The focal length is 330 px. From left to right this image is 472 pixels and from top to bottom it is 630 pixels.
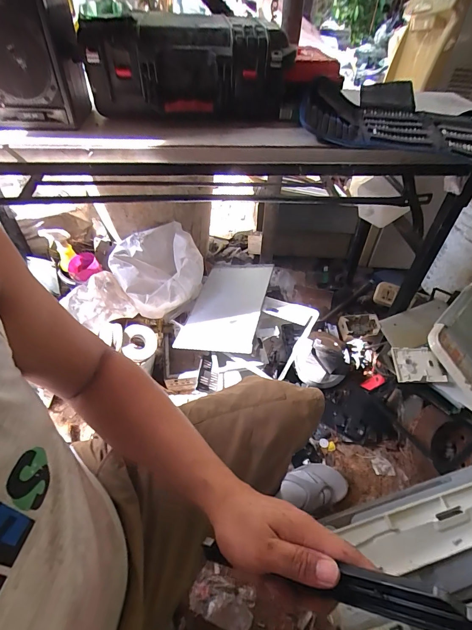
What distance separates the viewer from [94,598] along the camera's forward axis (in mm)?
281

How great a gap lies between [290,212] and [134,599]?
1225 millimetres

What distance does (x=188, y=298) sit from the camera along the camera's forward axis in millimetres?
992

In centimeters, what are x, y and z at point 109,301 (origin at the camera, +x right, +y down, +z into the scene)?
(-38.6, -4.2, 100.2)

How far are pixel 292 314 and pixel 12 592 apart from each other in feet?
2.49

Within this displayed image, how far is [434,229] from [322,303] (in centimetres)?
57.2

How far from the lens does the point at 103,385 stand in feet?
1.16

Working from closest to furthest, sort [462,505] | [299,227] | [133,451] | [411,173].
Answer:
[133,451] → [462,505] → [411,173] → [299,227]

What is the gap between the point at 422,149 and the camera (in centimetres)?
55.1

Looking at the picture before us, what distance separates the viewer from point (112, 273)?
99.9 cm

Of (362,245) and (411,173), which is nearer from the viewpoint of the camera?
(411,173)

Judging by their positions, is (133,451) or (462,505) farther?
(462,505)

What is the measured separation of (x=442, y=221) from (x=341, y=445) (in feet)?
2.07

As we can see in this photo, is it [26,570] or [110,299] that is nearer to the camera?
[26,570]

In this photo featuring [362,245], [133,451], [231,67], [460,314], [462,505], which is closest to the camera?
[133,451]

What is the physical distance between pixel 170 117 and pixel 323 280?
0.95 metres

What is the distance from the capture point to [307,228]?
1366 mm

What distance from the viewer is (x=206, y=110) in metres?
0.61

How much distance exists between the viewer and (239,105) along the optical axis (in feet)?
1.98

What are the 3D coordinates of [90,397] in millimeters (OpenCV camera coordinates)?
(-159, 90, 359)

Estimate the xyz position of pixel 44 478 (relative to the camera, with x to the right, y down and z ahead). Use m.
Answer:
(-0.152, 0.130, 0.260)

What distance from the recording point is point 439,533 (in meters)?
0.46

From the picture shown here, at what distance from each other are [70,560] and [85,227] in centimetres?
113.1
